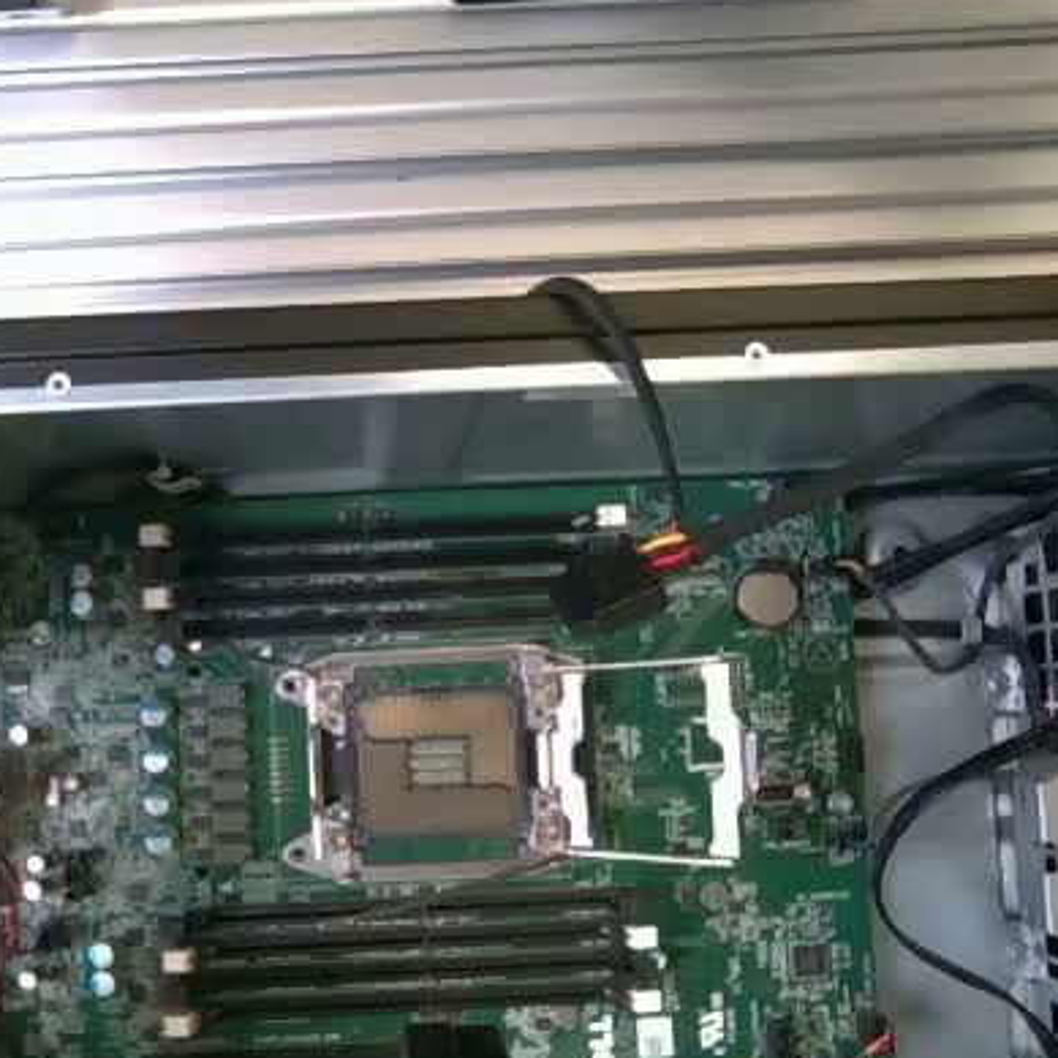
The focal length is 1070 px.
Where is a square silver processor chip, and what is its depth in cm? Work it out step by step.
Position in the image: (444, 776)
Opposite edges: (311, 768), (572, 760)
Size in pixels = √((572 - 311)² + (768 - 760)²) = 261 px
Actual size ≈ 8.6 cm
Depth = focal length · actual size / size in pixels = 1070 · 8.6 / 261 = 35.3 cm
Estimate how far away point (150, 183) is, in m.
0.384
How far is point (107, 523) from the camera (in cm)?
36.1
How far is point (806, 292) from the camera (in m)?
0.216
